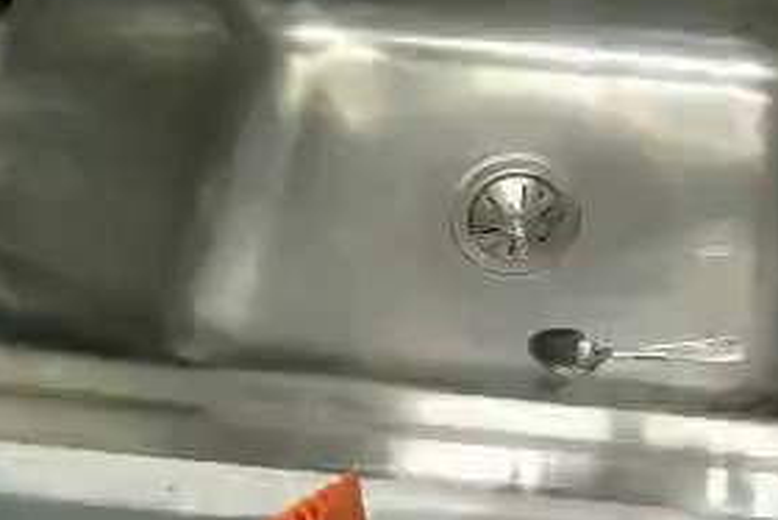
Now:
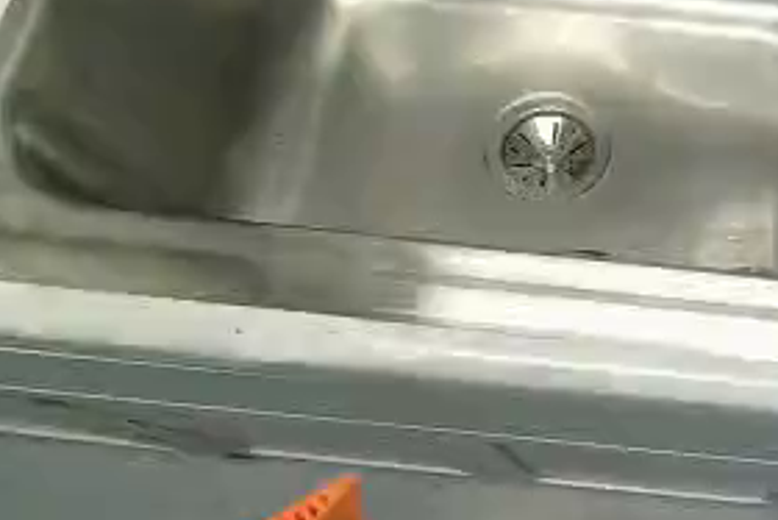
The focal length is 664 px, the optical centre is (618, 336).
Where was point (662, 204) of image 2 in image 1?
[634, 277]
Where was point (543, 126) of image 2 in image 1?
[510, 189]
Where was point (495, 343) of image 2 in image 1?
[448, 495]
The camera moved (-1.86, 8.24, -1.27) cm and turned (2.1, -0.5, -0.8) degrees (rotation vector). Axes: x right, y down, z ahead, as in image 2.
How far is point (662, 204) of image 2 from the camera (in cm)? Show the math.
In image 1: (634, 277)
Lens distortion: small
Without the rotation = (634, 277) rotated by (-2.1, 0.5, 0.8) degrees = (640, 302)
Disparity in y = 302 - 204 = 98 px
Pixels from centre = 302 - 336 = -34 px
Depth = (focal length * move down - pixels from centre * move ahead) / disparity = (664 * 8.24 - (-34) * (-1.27)) / 98 = (5471.36 - 43.18) / 98 = 5428.18 / 98 = 55.4 cm
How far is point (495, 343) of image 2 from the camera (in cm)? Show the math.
In image 1: (448, 495)
Lens distortion: small
Without the rotation = (448, 495) rotated by (-2.1, 0.5, 0.8) degrees = (450, 518)
Disparity in y = 518 - 343 = 175 px
Pixels from centre = 518 - 336 = 182 px
Depth = (focal length * move down - pixels from centre * move ahead) / disparity = (664 * 8.24 - 182 * (-1.27)) / 175 = (5471.36 - (-231.14)) / 175 = 5702.5 / 175 = 32.6 cm
